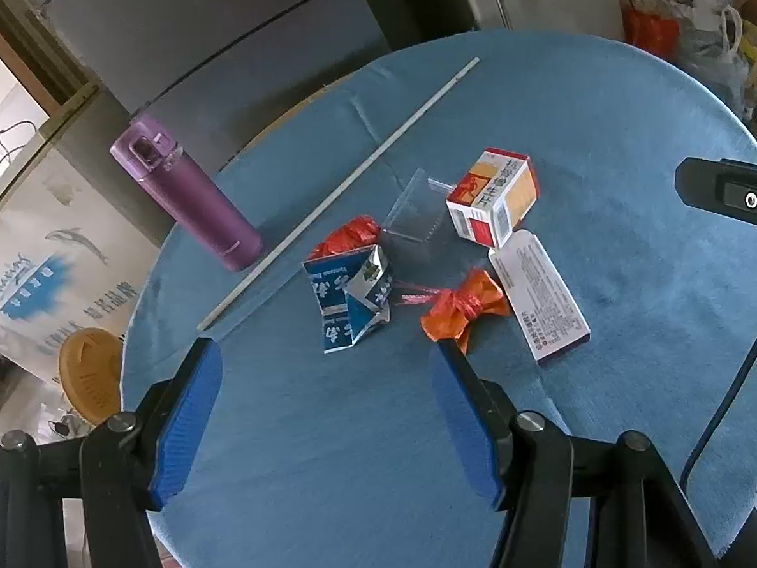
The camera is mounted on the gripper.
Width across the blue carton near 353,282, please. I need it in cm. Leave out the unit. 6.8
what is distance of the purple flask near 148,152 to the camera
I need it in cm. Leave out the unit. 36.1
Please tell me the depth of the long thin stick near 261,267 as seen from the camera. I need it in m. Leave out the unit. 0.461
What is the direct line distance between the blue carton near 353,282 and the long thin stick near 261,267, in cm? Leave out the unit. 16.1
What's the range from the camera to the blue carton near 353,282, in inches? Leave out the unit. 13.2
